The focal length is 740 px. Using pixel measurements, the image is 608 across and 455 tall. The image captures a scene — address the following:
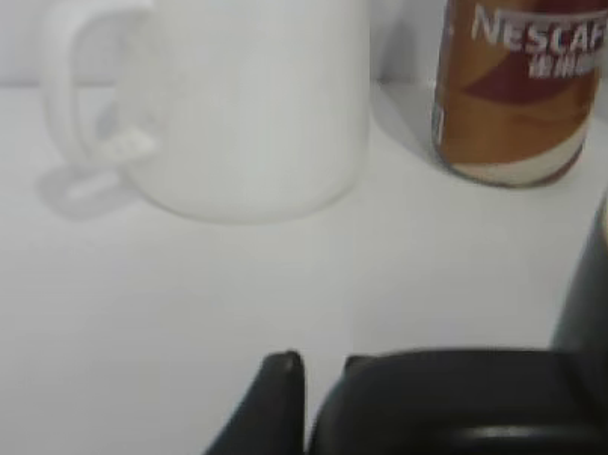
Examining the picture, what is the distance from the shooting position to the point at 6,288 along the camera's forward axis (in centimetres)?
21.6

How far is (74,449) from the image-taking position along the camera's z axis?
16.7cm

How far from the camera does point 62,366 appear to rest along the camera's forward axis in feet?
0.620

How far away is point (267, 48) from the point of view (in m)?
0.219

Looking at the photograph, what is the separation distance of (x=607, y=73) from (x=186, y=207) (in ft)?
0.776

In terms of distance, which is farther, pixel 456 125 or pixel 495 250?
pixel 456 125

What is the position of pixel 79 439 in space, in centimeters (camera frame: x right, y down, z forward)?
(-5.1, 4.8, 17.0)

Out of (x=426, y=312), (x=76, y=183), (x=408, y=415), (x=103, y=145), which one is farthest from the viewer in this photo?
(x=76, y=183)

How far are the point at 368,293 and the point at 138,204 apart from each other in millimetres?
90

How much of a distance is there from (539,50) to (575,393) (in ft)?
0.612

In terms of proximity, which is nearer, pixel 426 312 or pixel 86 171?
pixel 426 312

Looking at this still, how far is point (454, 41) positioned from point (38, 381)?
0.570ft

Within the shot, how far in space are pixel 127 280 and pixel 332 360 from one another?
2.67 inches

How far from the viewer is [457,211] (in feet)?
0.844

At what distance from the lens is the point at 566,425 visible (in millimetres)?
75

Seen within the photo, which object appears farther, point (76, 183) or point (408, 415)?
point (76, 183)

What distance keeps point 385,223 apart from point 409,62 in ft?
0.442

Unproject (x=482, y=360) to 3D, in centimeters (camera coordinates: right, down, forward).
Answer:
(2.0, 1.5, 8.3)

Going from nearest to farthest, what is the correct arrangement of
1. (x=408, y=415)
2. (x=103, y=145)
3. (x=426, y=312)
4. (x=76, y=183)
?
(x=408, y=415) < (x=426, y=312) < (x=103, y=145) < (x=76, y=183)

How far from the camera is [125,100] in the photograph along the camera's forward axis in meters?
0.241

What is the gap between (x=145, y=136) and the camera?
0.238m

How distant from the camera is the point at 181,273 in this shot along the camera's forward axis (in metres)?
0.223

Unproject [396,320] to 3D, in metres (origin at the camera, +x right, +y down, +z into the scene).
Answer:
(0.026, 0.026, 0.207)
